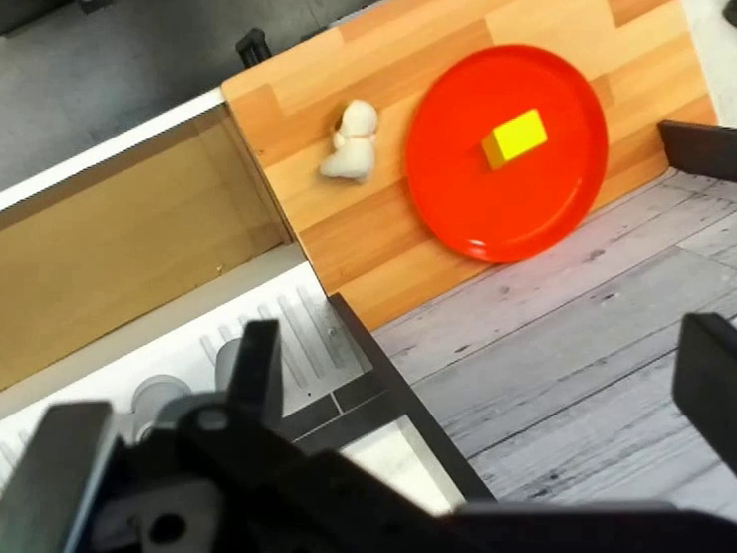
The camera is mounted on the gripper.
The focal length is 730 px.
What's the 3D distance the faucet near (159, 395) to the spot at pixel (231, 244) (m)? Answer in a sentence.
In the real scene, the faucet near (159, 395) and the spot at pixel (231, 244) are separated by 0.169 m, point to point.
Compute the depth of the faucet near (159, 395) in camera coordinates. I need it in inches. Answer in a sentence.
The distance from the camera to the faucet near (159, 395) is 23.5 in.
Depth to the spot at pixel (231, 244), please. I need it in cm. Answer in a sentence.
Along the camera's viewing axis, the spot at pixel (231, 244) is 70.0 cm out.
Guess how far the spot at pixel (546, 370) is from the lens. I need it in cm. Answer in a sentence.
From the viewpoint of this photo, the spot at pixel (546, 370) is 46.9 cm away.
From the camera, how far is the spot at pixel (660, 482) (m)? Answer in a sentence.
Relative to the camera, the spot at pixel (660, 482) sits at a depth of 0.343 m.
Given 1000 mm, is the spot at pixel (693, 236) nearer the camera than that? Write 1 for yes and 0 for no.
1
